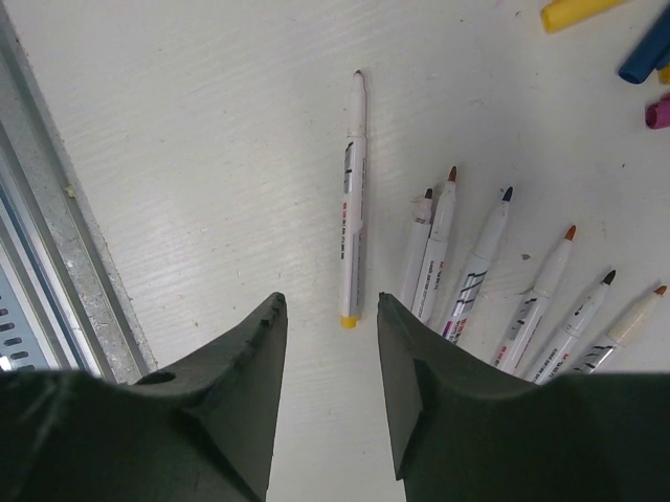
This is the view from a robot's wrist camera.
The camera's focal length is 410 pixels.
Projected onto the approach axis, the distance from the fingertips to the thin white pen barrel near (354, 157) comes to 8.1 centimetres.
Looking down the gripper's axis, the fingertips are behind the yellow pen cap near (559, 20) by 10.0 centimetres.
For the fingers to line up with the thin white pen barrel near (354, 157), the hand should shift 1.0 centimetres to the right.
The lateral move that lines the hand up with the yellow pen cap near (559, 20) is 9.4 centimetres to the right.
